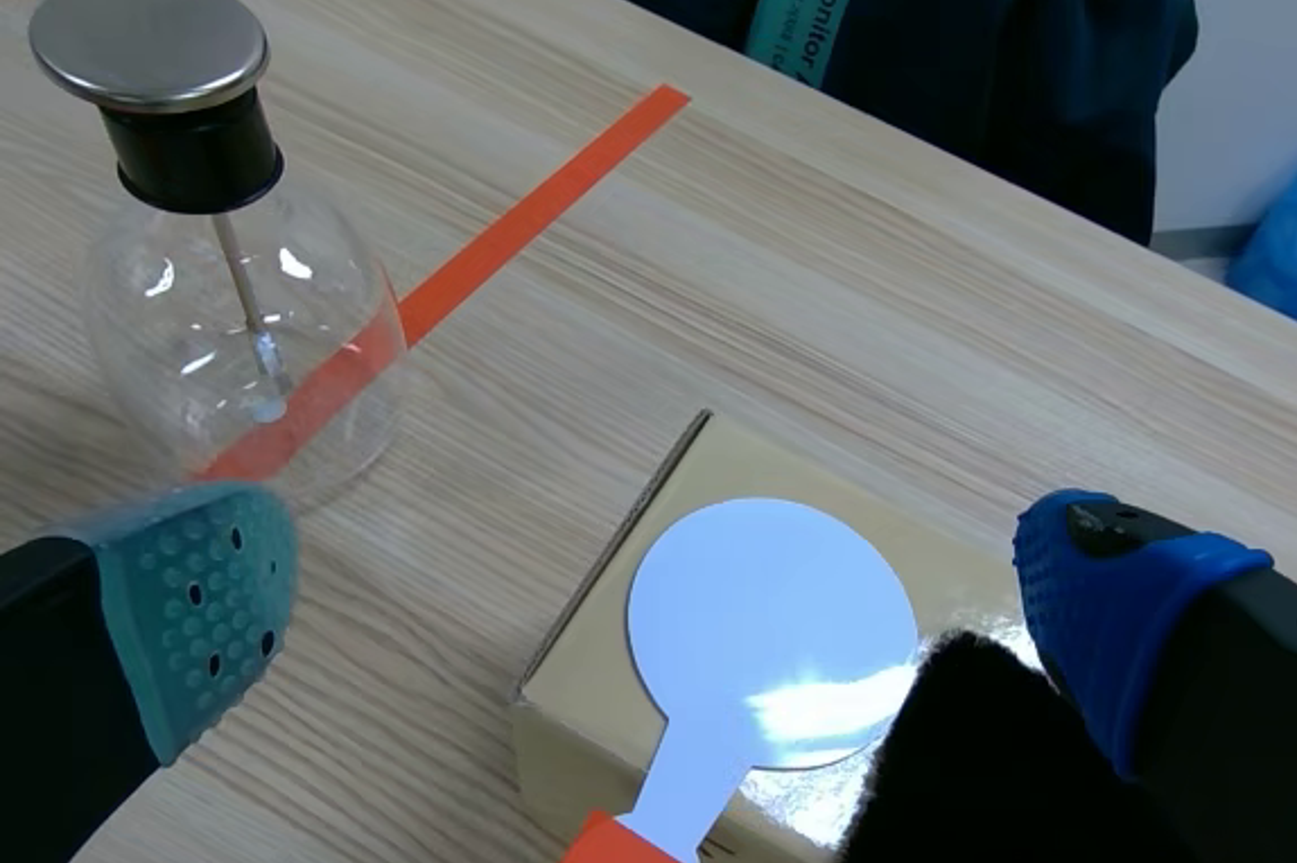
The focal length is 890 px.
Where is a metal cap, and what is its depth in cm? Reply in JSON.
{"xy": [148, 35], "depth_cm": 21.0}
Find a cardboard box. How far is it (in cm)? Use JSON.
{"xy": [554, 776], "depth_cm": 22.1}
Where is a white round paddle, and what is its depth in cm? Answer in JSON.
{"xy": [769, 629], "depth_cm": 21.0}
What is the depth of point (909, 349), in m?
0.42
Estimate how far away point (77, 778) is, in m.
0.08
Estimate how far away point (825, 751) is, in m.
0.20
